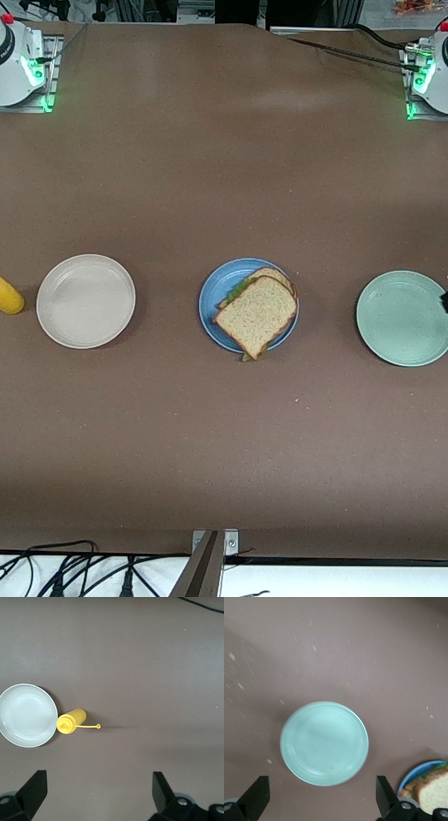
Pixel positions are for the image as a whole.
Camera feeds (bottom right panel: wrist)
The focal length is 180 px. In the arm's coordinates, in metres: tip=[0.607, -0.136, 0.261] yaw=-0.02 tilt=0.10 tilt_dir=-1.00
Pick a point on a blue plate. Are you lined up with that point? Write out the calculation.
Blue plate: at (415, 771)
Where the gripper would land: (323, 718)
Error right in the picture ≈ 0.224 m
Error up in the picture ≈ -0.142 m
Picture right, in the arm's axes = (cos(yaw), sin(yaw)) = (cos(-0.02), sin(-0.02)) = (1.000, -0.020)
Picture up, in the arm's axes = (-sin(yaw), cos(yaw)) = (0.020, 1.000)
Move = error right × picture right + error up × picture up = 0.224 × (1.000, -0.020) + (-0.142) × (0.020, 1.000) = (0.221, -0.146) m
Goal = tip + move = (0.607, -0.136) + (0.221, -0.146) = (0.828, -0.282) m
Distance to move = √(0.221² + (-0.146)²) = 0.265 m
Lined up (within 0.02 m)? 0.265 ≥ 0.02, so no
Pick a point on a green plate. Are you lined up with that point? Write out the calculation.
Green plate: at (324, 743)
Where the gripper would land: (323, 718)
Error right in the picture ≈ -0.001 m
Error up in the picture ≈ -0.061 m
Picture right, in the arm's axes = (cos(yaw), sin(yaw)) = (cos(-0.02), sin(-0.02)) = (1.000, -0.020)
Picture up, in the arm's axes = (-sin(yaw), cos(yaw)) = (0.020, 1.000)
Move = error right × picture right + error up × picture up = -0.001 × (1.000, -0.020) + (-0.061) × (0.020, 1.000) = (-0.002, -0.061) m
Goal = tip + move = (0.607, -0.136) + (-0.002, -0.061) = (0.605, -0.197) m
Distance to move = √((-0.002)² + (-0.061)²) = 0.061 m
Lined up (within 0.02 m)? 0.061 ≥ 0.02, so no
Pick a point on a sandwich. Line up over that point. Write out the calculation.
Sandwich: at (445, 790)
Where the gripper would land: (323, 718)
Error right in the picture ≈ 0.261 m
Error up in the picture ≈ -0.157 m
Picture right, in the arm's axes = (cos(yaw), sin(yaw)) = (cos(-0.02), sin(-0.02)) = (1.000, -0.020)
Picture up, in the arm's axes = (-sin(yaw), cos(yaw)) = (0.020, 1.000)
Move = error right × picture right + error up × picture up = 0.261 × (1.000, -0.020) + (-0.157) × (0.020, 1.000) = (0.258, -0.162) m
Goal = tip + move = (0.607, -0.136) + (0.258, -0.162) = (0.865, -0.298) m
Distance to move = √(0.258² + (-0.162)²) = 0.305 m
Already lined up (within 0.02 m)? 0.305 ≥ 0.02, so no
